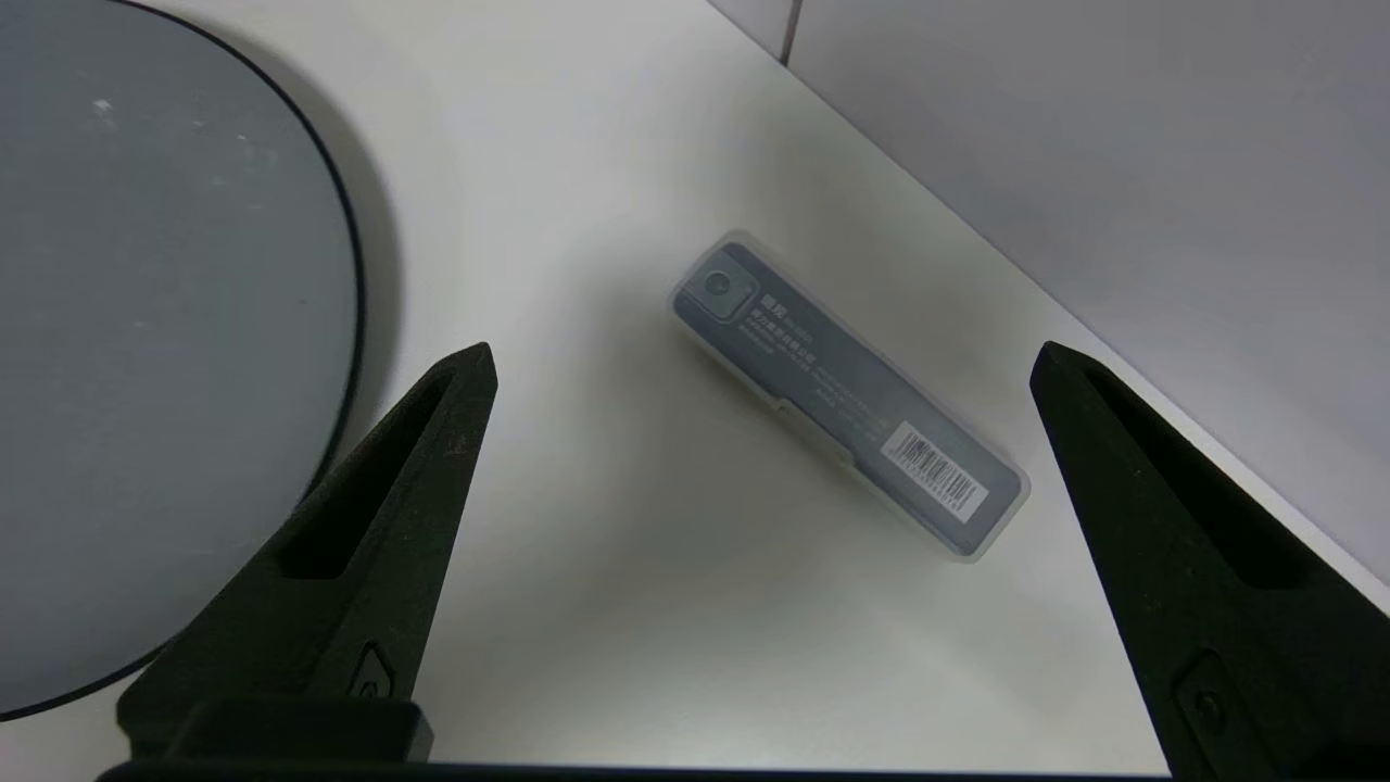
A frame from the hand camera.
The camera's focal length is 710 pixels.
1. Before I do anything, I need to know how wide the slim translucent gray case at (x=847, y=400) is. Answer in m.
0.034 metres
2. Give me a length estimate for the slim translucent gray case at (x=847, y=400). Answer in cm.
12.3 centimetres
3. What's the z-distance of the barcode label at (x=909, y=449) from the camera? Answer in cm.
21.3 centimetres
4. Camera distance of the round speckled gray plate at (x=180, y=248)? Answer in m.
0.237 metres
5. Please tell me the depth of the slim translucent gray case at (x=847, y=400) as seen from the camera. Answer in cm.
21.6 centimetres
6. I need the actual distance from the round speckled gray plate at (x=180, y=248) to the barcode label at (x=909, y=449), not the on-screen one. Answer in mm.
249 millimetres
